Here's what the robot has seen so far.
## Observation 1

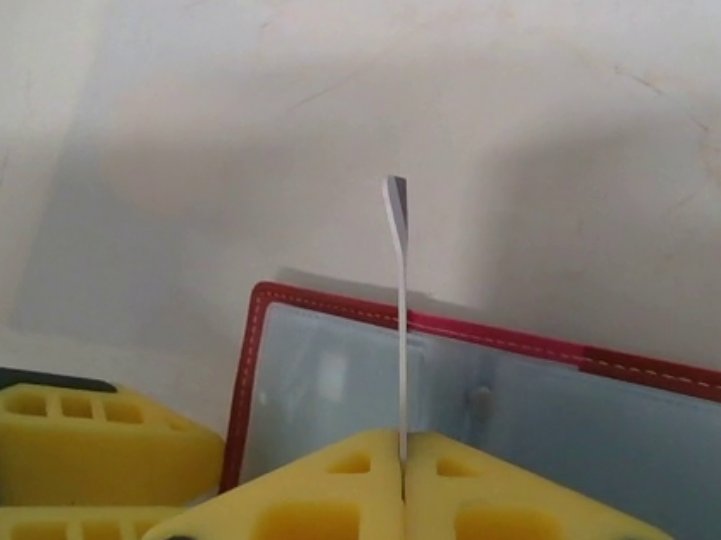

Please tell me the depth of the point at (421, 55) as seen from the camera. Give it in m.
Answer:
0.183 m.
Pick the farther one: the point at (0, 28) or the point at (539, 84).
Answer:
The point at (0, 28).
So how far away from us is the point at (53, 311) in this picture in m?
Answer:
0.307 m.
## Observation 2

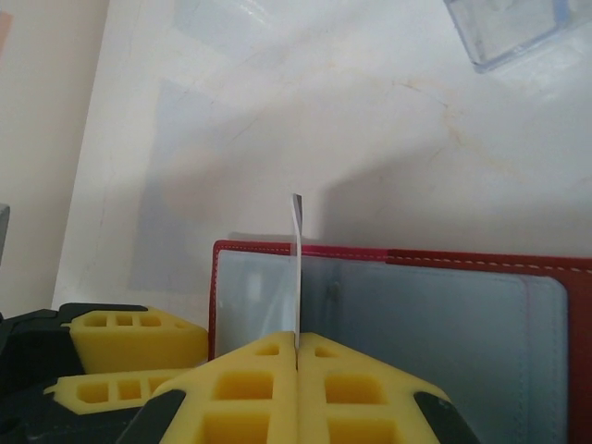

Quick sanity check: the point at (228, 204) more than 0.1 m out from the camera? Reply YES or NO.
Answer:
YES.
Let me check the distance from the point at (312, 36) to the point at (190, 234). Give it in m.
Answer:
0.135 m.
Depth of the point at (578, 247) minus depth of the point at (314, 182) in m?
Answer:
-0.069 m.
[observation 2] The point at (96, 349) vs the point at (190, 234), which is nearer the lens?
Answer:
The point at (96, 349).
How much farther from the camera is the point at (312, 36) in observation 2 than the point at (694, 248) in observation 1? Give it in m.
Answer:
0.047 m.
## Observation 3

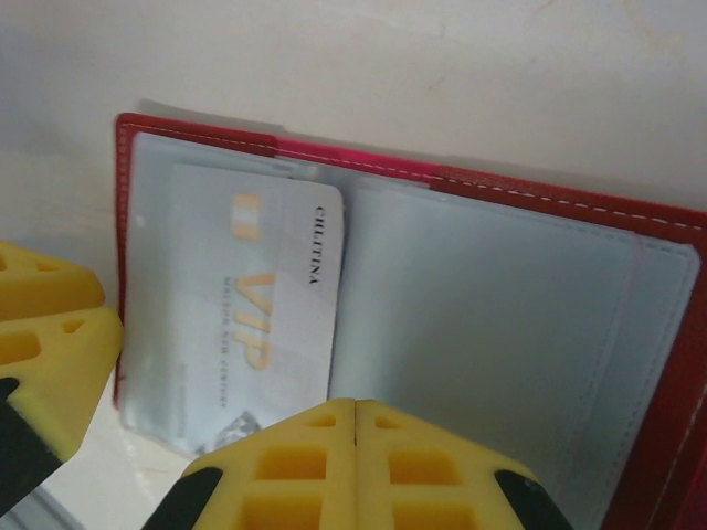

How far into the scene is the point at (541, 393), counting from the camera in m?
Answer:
0.088 m.
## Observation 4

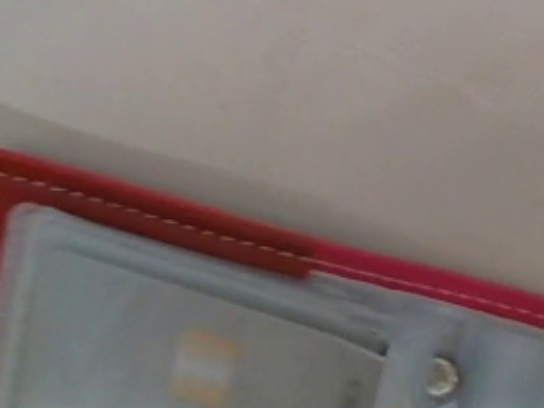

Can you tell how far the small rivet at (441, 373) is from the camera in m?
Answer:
0.120 m.
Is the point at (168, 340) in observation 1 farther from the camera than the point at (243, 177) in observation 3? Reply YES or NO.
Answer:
YES.
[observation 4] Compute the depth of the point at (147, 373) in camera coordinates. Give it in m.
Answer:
0.130 m.
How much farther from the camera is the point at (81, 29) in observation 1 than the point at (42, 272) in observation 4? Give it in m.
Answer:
0.234 m.
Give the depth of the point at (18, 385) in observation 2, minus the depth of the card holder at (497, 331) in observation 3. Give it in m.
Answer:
0.049 m.
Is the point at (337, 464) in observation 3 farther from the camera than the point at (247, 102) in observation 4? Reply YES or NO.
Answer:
NO.
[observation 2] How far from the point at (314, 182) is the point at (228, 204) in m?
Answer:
0.067 m.
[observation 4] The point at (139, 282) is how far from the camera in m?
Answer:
0.128 m.
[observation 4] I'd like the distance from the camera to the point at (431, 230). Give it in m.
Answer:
0.122 m.
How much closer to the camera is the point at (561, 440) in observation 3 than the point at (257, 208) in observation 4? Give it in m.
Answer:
0.041 m.
